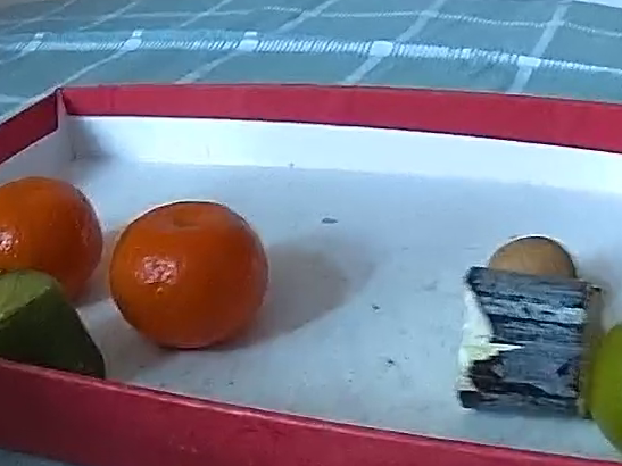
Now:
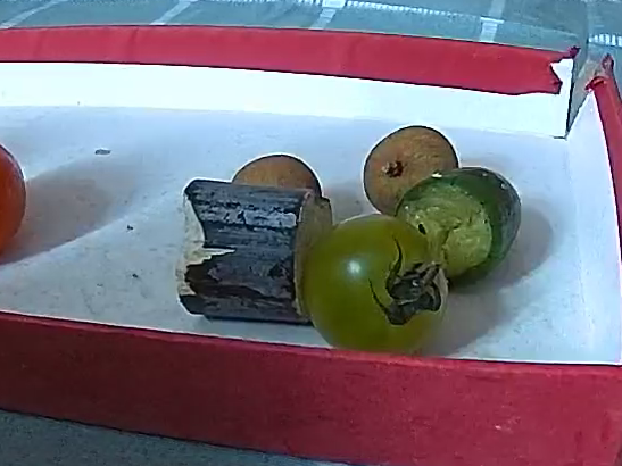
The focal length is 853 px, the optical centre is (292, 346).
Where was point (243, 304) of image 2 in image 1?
[524, 401]
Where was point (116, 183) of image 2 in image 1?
[349, 256]
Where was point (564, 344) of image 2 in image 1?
out of view
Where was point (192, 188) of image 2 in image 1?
[472, 277]
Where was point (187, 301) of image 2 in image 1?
[464, 397]
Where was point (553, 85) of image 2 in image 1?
out of view
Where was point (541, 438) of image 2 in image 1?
out of view
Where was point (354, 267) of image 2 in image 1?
out of view
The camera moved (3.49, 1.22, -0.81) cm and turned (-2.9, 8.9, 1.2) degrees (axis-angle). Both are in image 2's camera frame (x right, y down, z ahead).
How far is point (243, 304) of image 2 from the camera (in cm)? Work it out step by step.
In image 1: (524, 401)
Lens distortion: too large to triangulate
Depth by eye ≈ 20.6 cm
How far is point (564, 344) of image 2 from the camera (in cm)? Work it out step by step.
In image 1: out of view, so can't triangulate
Depth by eye ≈ 20.8 cm
